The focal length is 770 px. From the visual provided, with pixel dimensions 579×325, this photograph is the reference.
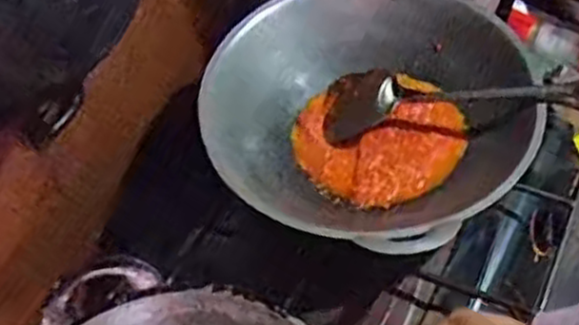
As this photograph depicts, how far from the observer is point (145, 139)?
1.012 meters

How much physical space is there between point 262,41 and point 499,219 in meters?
0.330

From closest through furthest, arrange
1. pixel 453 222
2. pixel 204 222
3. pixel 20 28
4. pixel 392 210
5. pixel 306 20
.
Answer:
pixel 20 28
pixel 453 222
pixel 392 210
pixel 306 20
pixel 204 222

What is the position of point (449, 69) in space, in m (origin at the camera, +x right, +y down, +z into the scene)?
(0.190, -0.111, 0.897)

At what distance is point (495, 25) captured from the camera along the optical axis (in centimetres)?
86.0

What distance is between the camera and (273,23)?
86.8cm

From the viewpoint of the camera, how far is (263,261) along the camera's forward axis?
1060mm

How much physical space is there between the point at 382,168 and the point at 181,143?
31.9 cm

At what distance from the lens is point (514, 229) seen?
2.747ft

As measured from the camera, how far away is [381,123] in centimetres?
86.1

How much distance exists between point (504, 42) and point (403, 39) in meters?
0.119

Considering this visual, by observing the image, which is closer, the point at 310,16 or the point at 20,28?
the point at 20,28

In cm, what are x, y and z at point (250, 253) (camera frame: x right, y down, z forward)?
(-5.1, 12.5, 106.1)

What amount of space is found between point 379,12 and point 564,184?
0.333 meters

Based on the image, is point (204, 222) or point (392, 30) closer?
point (392, 30)

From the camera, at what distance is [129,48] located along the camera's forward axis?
94.0 cm

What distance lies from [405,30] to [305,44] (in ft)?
0.396

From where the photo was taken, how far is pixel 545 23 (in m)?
1.131

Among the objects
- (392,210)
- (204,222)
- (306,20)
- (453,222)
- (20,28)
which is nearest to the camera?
(20,28)

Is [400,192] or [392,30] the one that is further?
[392,30]

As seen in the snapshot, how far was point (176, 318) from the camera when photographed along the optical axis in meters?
0.720

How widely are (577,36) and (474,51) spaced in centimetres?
33.8

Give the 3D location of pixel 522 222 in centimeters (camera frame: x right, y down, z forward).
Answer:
(26.3, 6.8, 84.0)
